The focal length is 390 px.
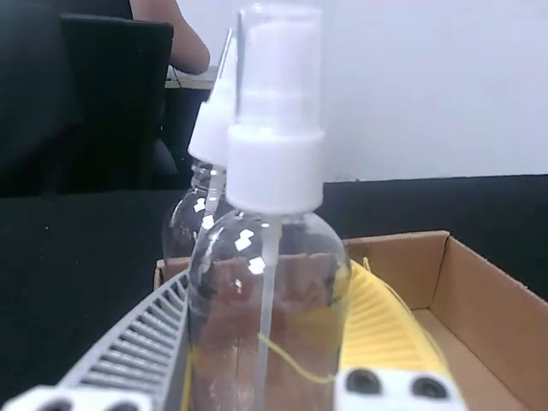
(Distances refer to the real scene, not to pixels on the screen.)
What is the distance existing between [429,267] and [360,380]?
0.535 feet

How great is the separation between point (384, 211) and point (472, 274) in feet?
0.664

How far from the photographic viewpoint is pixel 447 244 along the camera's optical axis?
21.3 cm

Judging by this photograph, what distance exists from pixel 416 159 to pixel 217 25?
102.1cm

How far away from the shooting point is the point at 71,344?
205 mm

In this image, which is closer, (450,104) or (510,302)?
(510,302)

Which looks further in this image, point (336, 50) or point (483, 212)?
point (336, 50)

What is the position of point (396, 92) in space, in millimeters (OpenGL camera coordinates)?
(387, 312, -1136)

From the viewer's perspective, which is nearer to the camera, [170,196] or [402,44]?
[170,196]

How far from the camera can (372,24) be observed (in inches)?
48.14

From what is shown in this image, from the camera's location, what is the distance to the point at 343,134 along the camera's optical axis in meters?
1.434

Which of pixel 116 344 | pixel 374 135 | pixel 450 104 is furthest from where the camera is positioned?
pixel 374 135

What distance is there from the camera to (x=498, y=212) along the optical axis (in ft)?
1.365

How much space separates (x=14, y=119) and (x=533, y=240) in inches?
23.18

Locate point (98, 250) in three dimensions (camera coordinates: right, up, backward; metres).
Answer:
(-0.125, -0.038, -0.294)

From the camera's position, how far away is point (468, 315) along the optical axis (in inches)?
8.12

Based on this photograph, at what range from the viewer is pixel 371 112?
1263mm

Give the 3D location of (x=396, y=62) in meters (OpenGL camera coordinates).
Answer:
(0.382, 0.397, -1.131)

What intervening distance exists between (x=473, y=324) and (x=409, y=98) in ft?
3.250

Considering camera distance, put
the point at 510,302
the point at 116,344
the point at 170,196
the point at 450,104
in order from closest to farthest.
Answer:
the point at 116,344 < the point at 510,302 < the point at 170,196 < the point at 450,104

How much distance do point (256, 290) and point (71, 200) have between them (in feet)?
1.102

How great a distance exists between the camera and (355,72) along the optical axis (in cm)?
133.2

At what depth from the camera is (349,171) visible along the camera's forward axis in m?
1.416
